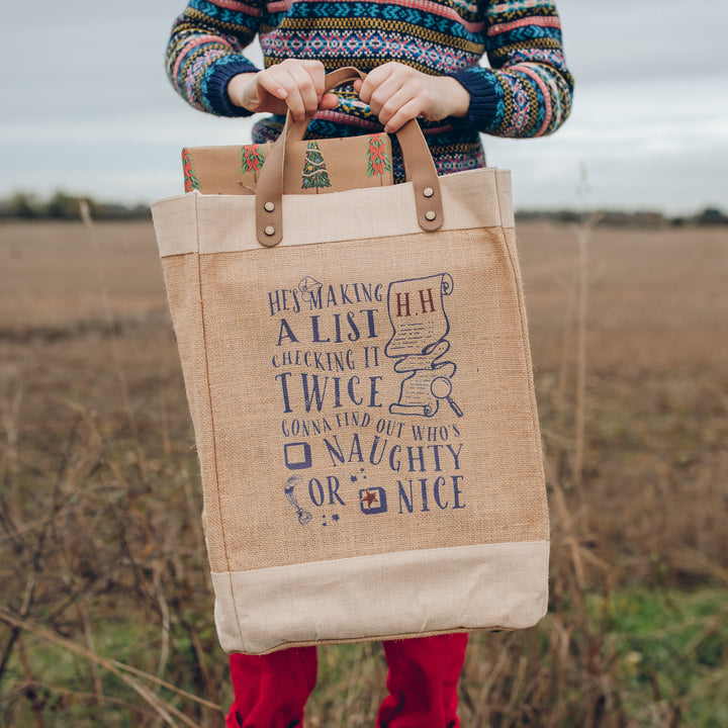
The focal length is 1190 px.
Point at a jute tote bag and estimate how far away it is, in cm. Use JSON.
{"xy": [359, 405], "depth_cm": 122.8}
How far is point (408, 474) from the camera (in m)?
1.233
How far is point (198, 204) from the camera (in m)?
1.234
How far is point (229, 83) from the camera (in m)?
1.288
